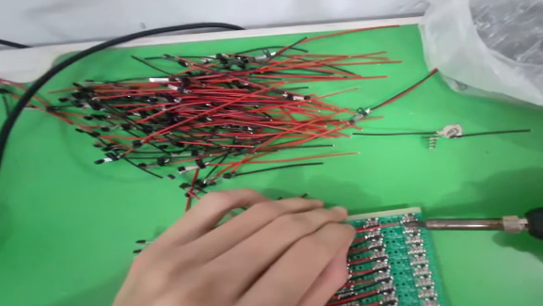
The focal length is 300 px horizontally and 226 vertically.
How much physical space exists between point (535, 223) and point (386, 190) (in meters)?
0.086

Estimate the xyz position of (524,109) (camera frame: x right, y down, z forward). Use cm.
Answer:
(17.4, -4.1, 17.2)

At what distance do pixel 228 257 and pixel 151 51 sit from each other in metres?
0.206

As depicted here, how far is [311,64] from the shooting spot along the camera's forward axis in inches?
8.43

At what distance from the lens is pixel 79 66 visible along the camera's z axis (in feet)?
0.865

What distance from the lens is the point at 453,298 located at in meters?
0.157

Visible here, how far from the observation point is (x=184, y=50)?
9.59 inches

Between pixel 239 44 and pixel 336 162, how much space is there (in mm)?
132

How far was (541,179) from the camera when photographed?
0.520 ft

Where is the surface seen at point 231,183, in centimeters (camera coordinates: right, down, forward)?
(-2.4, 2.7, 21.2)

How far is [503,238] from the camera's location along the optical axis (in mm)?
156

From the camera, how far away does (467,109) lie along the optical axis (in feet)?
0.597

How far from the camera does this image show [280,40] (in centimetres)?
22.3

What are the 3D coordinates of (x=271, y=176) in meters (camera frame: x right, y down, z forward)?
(0.002, 0.021, 0.206)

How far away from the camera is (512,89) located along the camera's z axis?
11.6 centimetres
